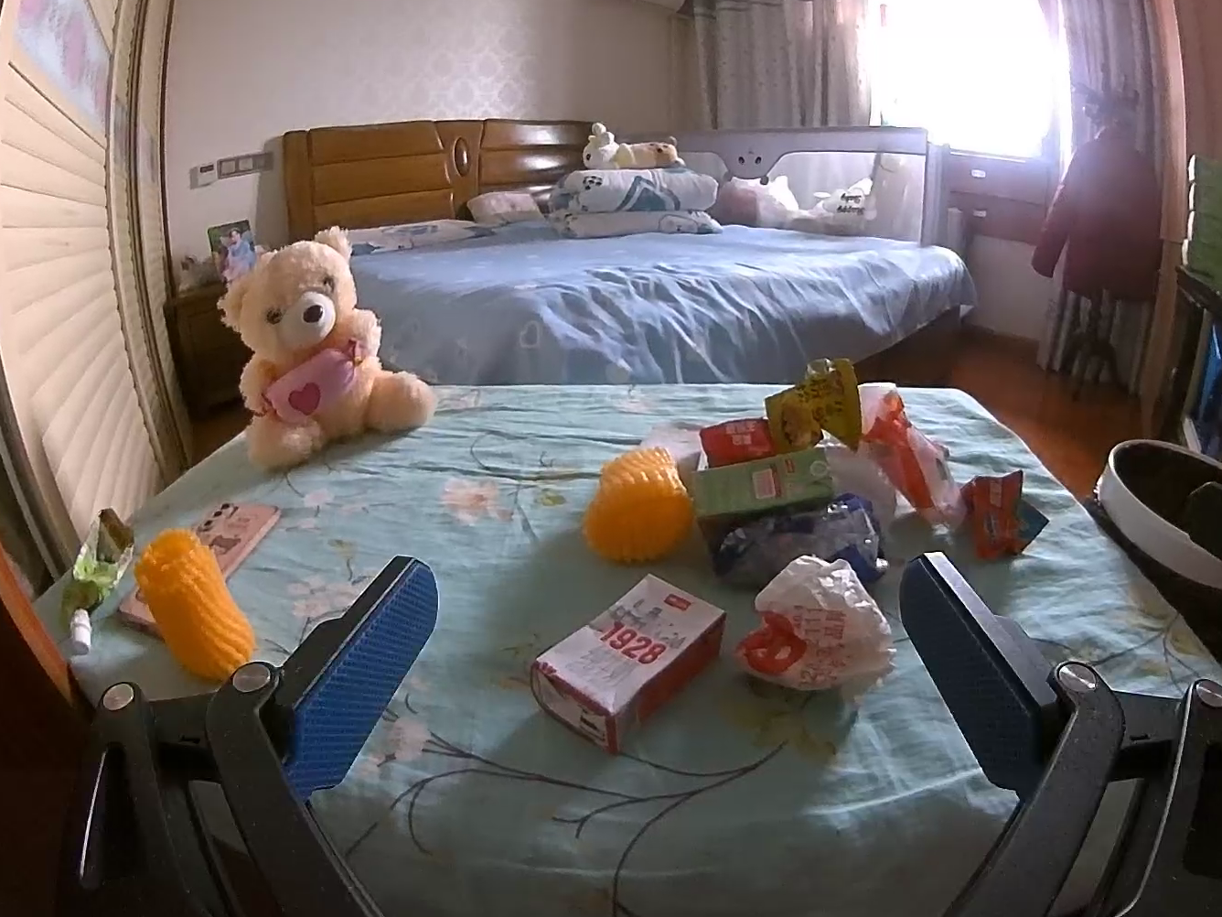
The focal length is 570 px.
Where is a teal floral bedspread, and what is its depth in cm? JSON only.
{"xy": [769, 835], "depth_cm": 16.7}
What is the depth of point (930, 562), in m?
0.097
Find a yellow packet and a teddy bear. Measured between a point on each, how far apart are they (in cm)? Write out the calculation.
Yellow packet: pixel (820, 404), depth ≈ 36.7 cm
Teddy bear: pixel (312, 384), depth ≈ 43.2 cm
Gap in the image plane ≈ 41.5 cm
Depth gap = 43.2 - 36.7 = 6.5 cm
Straight-line distance = sqrt(gap in the image plane^2 + depth gap^2) = sqrt(41.5^2 + 6.5^2) = 42.0 cm
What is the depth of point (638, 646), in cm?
24.1
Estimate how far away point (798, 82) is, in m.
2.795
